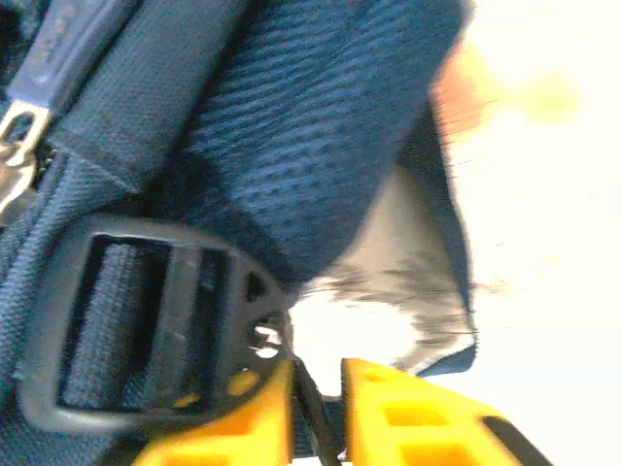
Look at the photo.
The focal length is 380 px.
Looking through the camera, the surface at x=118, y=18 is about 6.5 centimetres away.
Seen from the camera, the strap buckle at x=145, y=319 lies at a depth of 6.8 centimetres.
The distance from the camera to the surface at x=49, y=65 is 6.5 centimetres.
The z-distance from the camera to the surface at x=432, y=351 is 14.7 centimetres.
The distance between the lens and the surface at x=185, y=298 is 6.4 centimetres.
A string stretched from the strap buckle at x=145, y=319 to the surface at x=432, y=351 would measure 11.4 centimetres.
